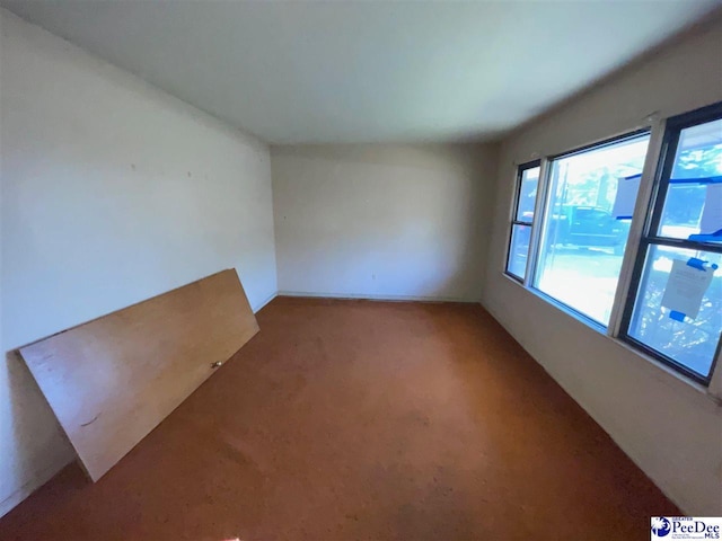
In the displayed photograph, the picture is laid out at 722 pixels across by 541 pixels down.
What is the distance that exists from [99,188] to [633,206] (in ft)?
11.4

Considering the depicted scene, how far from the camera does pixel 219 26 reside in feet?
4.76

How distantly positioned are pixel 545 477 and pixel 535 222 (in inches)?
93.1

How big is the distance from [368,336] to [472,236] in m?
2.38

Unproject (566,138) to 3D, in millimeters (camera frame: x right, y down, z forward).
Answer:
(1823, -1174, 2576)

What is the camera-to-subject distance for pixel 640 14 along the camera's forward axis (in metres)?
1.30

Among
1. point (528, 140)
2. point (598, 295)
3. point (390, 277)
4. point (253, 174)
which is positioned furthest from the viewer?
point (390, 277)

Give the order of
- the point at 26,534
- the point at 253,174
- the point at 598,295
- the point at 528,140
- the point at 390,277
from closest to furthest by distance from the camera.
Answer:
the point at 26,534
the point at 598,295
the point at 528,140
the point at 253,174
the point at 390,277

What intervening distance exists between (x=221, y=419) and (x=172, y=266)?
1375 mm

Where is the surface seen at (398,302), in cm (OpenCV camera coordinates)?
(63, 53, 482)

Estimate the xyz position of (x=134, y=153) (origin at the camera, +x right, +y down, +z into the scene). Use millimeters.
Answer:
(-1655, -854, 2129)

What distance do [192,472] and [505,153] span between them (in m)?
4.70

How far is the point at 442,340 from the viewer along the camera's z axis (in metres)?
3.43

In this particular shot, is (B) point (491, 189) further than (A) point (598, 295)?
Yes

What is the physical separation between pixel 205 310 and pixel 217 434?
1.28m

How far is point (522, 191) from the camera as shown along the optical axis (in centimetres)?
370

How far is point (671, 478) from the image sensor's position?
1550mm

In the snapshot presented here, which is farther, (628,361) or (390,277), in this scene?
(390,277)

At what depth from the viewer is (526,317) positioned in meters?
3.23

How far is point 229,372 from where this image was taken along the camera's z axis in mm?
2734

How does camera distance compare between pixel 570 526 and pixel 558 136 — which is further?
pixel 558 136

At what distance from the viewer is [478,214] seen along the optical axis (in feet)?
14.8

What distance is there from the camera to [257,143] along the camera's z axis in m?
4.16
